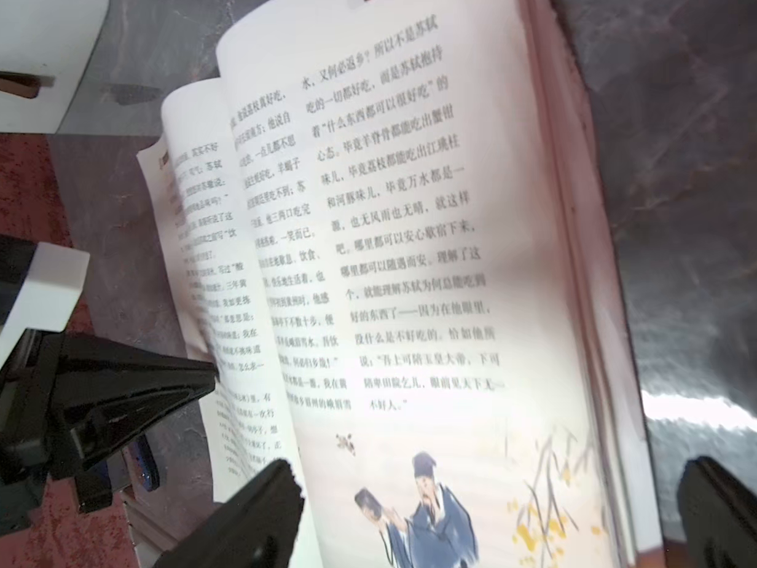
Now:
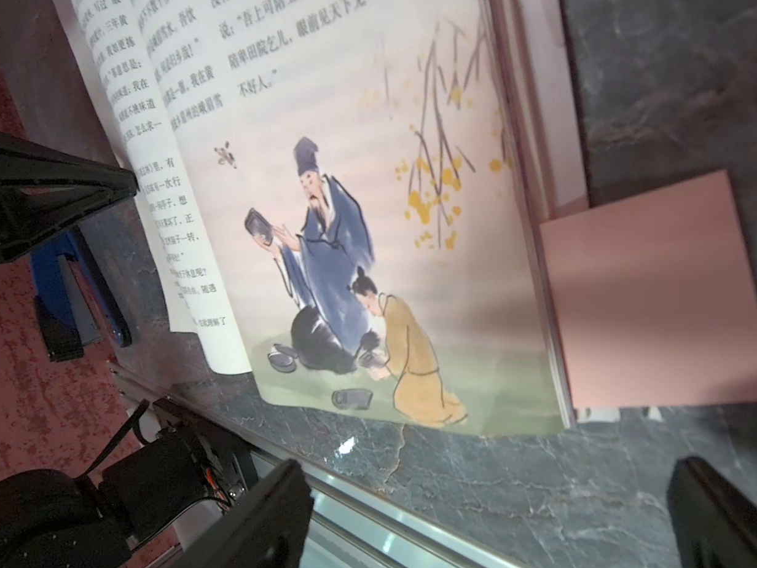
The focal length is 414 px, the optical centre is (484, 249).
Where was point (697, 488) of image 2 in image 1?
on the gripper
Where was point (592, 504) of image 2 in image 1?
out of view
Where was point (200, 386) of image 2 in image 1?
hidden
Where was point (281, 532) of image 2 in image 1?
on the gripper
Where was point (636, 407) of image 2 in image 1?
out of view
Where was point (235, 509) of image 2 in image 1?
on the gripper
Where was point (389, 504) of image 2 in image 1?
out of view
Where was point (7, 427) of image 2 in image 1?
out of view
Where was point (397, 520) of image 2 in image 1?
out of view
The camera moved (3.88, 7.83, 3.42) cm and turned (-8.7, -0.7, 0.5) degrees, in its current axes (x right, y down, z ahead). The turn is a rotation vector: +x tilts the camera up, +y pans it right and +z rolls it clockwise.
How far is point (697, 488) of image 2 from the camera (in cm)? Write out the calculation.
Same point in image 1: it moves with the camera, so can't triangulate
Depth ≈ 8.8 cm
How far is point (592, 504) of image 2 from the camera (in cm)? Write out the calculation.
Same point in image 1: out of view, so can't triangulate
Depth ≈ 13.5 cm
